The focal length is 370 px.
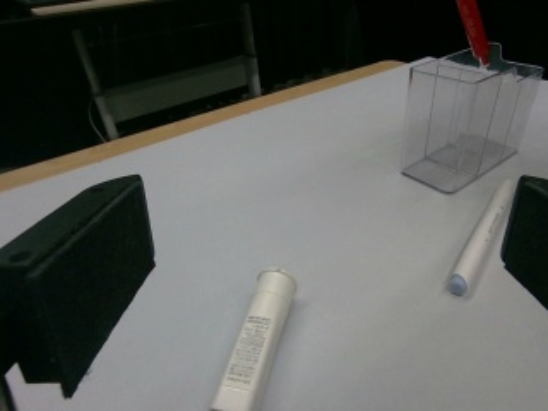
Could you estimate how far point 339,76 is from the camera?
27.86 inches

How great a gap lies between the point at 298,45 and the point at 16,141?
1.805 metres

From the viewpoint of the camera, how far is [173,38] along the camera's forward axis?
200.0cm

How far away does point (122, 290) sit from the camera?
7.7 cm

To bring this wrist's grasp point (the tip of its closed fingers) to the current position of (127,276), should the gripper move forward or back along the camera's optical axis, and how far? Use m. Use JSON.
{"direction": "back", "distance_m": 0.031}

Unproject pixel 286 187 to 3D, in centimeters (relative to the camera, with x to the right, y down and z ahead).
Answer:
(1.3, -1.8, 36.8)

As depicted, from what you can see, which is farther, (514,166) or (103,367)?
(514,166)

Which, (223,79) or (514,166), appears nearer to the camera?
(514,166)

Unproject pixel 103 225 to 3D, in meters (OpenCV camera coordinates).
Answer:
(-0.031, 0.004, 0.071)

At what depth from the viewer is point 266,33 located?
244.0cm

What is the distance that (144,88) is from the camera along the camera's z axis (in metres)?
1.754

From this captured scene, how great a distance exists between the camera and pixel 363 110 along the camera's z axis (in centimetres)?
51.0

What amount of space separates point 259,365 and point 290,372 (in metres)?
0.025

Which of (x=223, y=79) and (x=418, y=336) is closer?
(x=418, y=336)

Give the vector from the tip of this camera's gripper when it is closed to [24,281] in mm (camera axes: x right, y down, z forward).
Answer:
(-53, 9, -55)

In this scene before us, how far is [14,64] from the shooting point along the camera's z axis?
4.981ft

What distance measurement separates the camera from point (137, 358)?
227 mm

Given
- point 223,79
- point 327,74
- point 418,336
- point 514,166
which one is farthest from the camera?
point 327,74

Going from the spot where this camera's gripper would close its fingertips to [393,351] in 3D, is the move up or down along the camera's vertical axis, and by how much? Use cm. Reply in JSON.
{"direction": "down", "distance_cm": 8.2}

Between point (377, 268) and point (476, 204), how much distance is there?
0.393ft

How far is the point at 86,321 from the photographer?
6.7cm

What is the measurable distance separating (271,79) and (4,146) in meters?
1.595

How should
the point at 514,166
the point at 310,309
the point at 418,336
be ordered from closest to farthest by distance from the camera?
the point at 418,336 < the point at 310,309 < the point at 514,166

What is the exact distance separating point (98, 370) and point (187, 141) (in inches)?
12.20

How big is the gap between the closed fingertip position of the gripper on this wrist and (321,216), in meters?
0.213

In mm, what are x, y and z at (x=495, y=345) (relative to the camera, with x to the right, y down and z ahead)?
(127, 80, 204)

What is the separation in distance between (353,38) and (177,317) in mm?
1610
